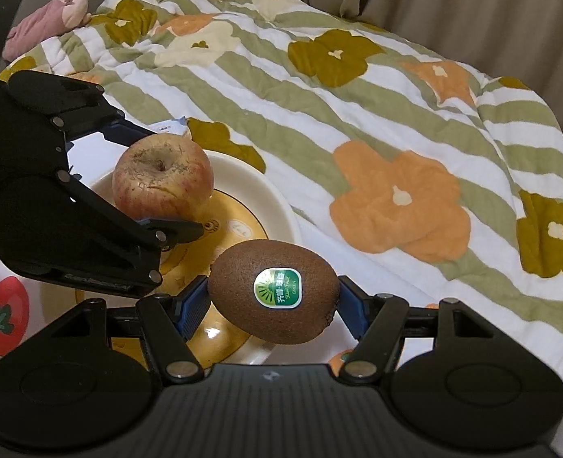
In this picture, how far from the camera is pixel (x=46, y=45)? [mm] 663 mm.
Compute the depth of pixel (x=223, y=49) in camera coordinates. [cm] 72.4 cm.
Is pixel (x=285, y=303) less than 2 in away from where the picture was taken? Nope.
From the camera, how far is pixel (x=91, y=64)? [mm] 743 mm.
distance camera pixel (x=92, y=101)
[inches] 6.3 in.
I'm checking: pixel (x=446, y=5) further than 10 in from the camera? Yep.
